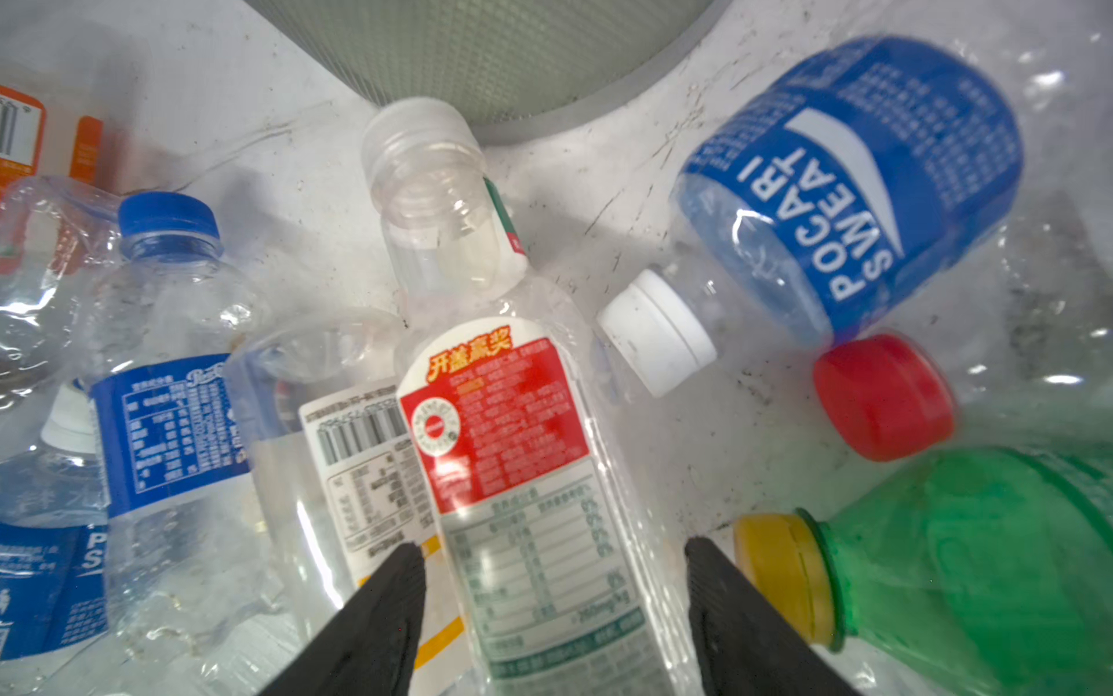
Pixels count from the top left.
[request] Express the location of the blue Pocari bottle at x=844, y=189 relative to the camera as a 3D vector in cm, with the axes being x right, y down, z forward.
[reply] [6.2, -2.9, 8.2]
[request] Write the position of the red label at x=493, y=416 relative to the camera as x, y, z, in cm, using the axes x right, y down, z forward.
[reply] [-1.3, 1.7, 9.2]
